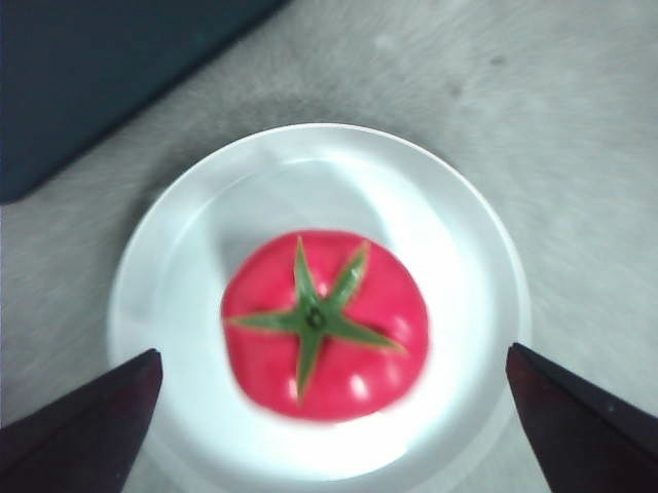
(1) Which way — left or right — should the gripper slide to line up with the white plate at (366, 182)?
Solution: right
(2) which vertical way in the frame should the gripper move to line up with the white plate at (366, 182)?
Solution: up
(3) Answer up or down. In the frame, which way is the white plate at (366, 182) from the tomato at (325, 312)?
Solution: up
